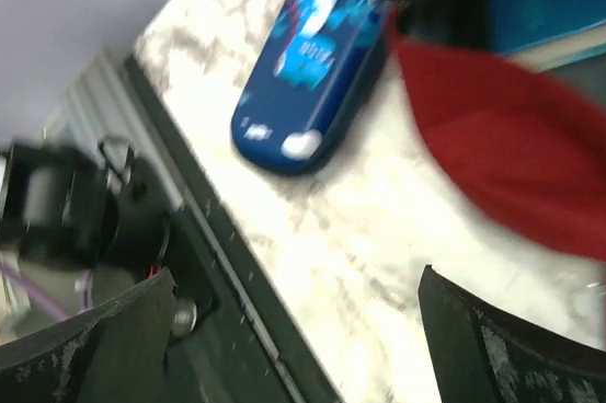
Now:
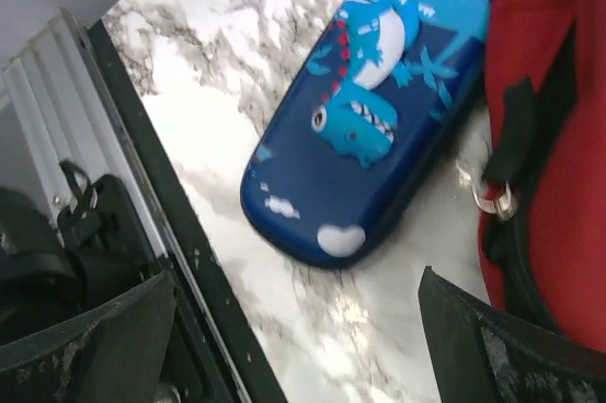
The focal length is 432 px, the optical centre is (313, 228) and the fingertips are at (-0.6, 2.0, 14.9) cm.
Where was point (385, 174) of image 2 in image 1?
[326, 90]
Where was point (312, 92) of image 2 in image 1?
[274, 49]
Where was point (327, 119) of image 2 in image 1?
[283, 64]
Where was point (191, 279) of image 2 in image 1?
[205, 226]
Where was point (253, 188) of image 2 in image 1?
[239, 123]
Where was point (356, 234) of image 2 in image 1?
[310, 137]
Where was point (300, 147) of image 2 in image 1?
[268, 88]
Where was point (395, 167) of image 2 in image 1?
[332, 83]
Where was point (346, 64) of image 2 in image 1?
[295, 23]
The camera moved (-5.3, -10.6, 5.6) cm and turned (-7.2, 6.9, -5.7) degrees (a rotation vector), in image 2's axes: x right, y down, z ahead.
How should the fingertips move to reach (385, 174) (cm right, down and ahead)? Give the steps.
Match in image 1: (326, 90)
Lens distortion: small
Corrected for the turn = (326, 90) rotated by (7.2, -6.9, 5.7) degrees = (290, 27)
Parallax in y = 27 - 174 = -147 px
Pixels from centre = 27 - 228 = -201 px
Depth = (focal length * move down - pixels from centre * move ahead) / parallax = (432 * (-10.6) - (-201) * 5.6) / (-147) = (-4579.2 - (-1125.6)) / (-147) = -3453.6 / (-147) = 23.5 cm
Right of the camera = (x - centre x) * depth / focal length = (385 - 313) * 23.5 / 432 = 3.9 cm
Down from the camera = (y - centre y) * depth / focal length = (174 - 228) * 23.5 / 432 = -2.9 cm
Offset = (right, down, depth) - fingertips = (3.9, -2.9, 23.5) - (-0.6, 2.0, 14.9) = (4.5, -4.9, 8.6) cm
Between the fingers? no
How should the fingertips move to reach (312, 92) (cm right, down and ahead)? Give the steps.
Match in image 1: (274, 49)
Lens distortion: small
Corrected for the turn = (274, 49) rotated by (7.2, -6.9, 5.7) degrees = (239, -28)
Parallax in y = -28 - 92 = -120 px
Pixels from centre = -28 - 228 = -256 px
Depth = (focal length * move down - pixels from centre * move ahead) / parallax = (432 * (-10.6) - (-256) * 5.6) / (-120) = (-4579.2 - (-1433.6)) / (-120) = -3145.6 / (-120) = 26.2 cm
Right of the camera = (x - centre x) * depth / focal length = (312 - 313) * 26.2 / 432 = -0.1 cm
Down from the camera = (y - centre y) * depth / focal length = (92 - 228) * 26.2 / 432 = -8.2 cm
Offset = (right, down, depth) - fingertips = (-0.1, -8.2, 26.2) - (-0.6, 2.0, 14.9) = (0.5, -10.2, 11.3) cm
Between the fingers? no
